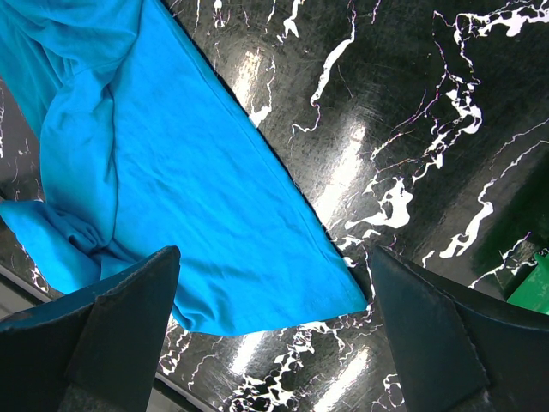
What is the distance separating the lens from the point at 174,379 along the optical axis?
434 mm

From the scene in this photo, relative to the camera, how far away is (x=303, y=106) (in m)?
0.246

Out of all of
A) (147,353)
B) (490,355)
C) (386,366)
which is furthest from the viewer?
(386,366)

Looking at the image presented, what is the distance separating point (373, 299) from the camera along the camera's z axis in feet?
0.945

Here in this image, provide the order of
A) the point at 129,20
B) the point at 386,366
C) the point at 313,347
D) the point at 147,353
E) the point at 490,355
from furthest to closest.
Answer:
the point at 313,347, the point at 386,366, the point at 129,20, the point at 147,353, the point at 490,355

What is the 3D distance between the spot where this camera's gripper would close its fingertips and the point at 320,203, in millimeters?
129

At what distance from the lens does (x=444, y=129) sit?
0.220m

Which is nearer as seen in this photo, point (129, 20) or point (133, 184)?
point (129, 20)

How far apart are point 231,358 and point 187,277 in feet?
0.366

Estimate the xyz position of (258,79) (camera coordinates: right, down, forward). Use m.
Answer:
(-0.014, -0.097, 0.250)

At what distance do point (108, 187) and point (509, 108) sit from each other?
1.106 feet

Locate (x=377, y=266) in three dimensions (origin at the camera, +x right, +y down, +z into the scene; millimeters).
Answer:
(42, 24, 142)

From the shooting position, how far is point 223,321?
1.137 feet

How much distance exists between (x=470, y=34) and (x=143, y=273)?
8.63 inches

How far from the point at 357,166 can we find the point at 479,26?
111 mm

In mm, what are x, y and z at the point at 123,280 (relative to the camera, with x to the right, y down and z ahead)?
(-48, 22, 103)

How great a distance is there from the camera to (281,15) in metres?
0.228

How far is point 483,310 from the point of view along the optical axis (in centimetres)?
7.8

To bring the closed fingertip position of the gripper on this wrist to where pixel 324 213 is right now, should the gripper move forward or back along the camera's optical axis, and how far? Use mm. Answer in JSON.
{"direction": "forward", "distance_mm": 123}

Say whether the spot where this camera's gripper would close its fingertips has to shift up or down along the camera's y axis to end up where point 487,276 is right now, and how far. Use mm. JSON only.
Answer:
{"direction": "down", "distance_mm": 30}

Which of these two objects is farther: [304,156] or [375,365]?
[375,365]

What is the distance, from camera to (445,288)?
94 mm

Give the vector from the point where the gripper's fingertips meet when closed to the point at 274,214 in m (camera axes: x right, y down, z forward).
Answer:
(-0.001, -0.016, 0.137)

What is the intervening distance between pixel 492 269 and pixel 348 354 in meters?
0.152

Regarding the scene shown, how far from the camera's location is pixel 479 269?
0.809ft

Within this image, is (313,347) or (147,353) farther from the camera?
(313,347)

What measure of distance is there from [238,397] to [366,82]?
0.375 m
